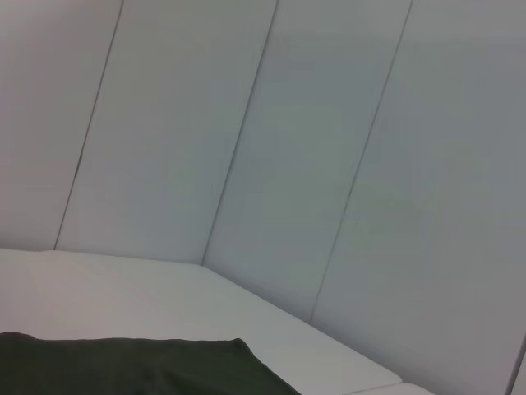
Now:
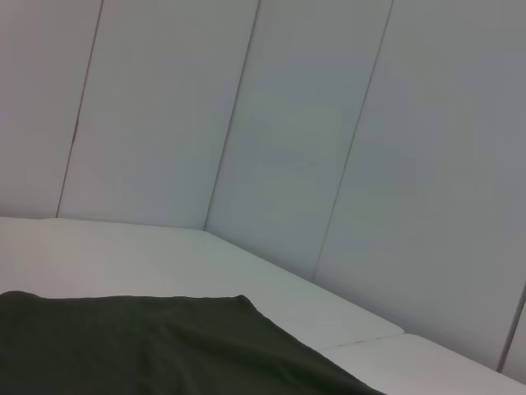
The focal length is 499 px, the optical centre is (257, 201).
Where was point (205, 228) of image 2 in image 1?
[202, 262]
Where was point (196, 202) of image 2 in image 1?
[195, 237]
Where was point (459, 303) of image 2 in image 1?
[458, 353]
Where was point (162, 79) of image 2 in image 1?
[168, 115]
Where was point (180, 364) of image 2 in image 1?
out of view
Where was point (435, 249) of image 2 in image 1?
[435, 297]
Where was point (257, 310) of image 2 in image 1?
[254, 356]
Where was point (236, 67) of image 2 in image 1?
[241, 104]
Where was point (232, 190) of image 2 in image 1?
[232, 226]
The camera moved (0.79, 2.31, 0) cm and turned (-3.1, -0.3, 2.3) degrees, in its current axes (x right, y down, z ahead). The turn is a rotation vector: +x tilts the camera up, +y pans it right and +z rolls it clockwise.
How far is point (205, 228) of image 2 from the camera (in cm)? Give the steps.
Match in image 1: (202, 262)
Lens distortion: small
Corrected for the turn = (202, 262) rotated by (3.1, 0.3, -2.3) degrees = (207, 237)
Parallax in y = 237 - 228 = 9 px, too small to triangulate
Depth by eye ~ 129.3 cm
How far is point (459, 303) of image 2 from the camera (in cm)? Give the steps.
Match in image 1: (458, 353)
Lens distortion: small
Corrected for the turn = (458, 353) rotated by (3.1, 0.3, -2.3) degrees = (463, 316)
Parallax in y = 316 - 303 = 13 px
Pixels from centre = 316 - 201 = 115 px
Depth = (focal length * move down - pixels from centre * move ahead) / parallax = (499 * 2.31 - 115 * 0) / 13 = (1152.69 - 0) / 13 = 1152.69 / 13 = 88.7 cm
